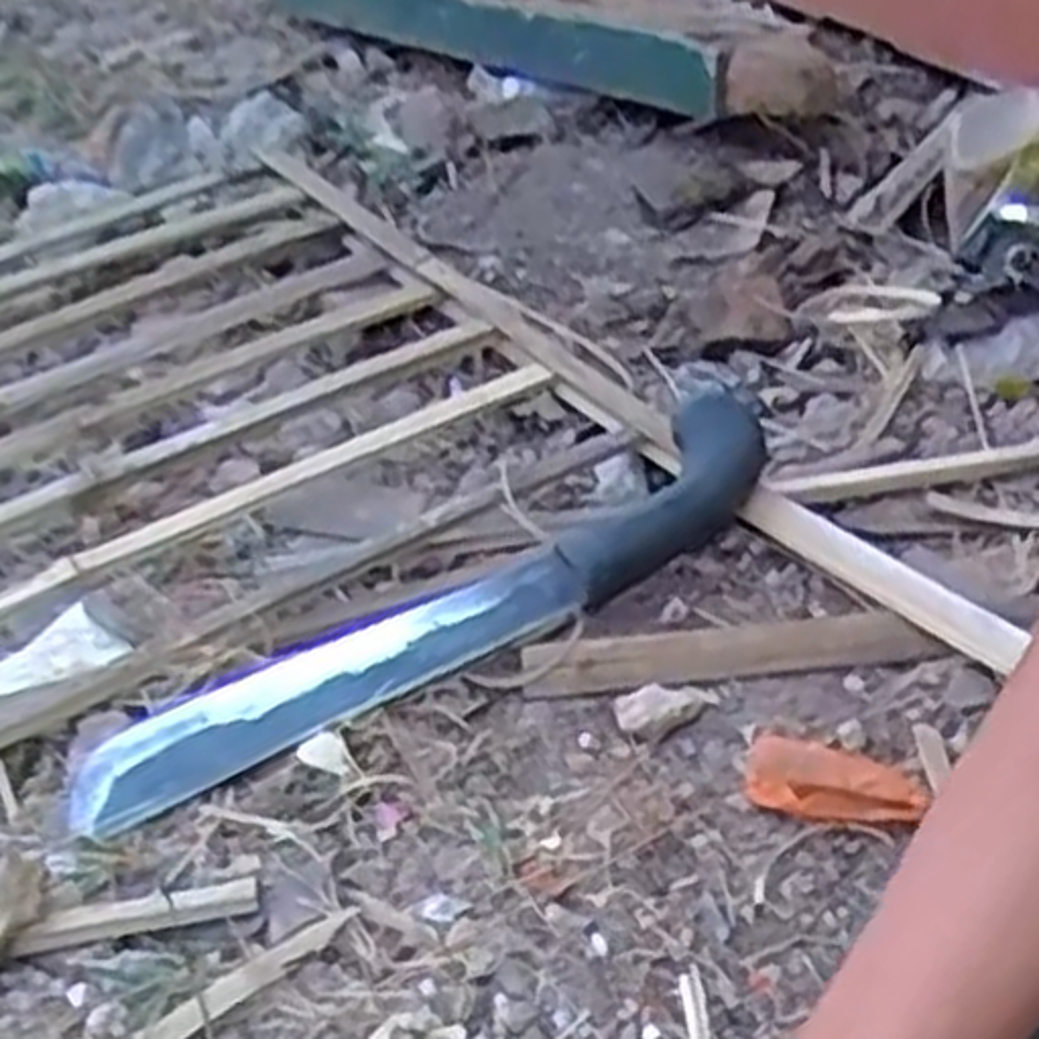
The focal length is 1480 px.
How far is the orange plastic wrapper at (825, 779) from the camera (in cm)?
65.1
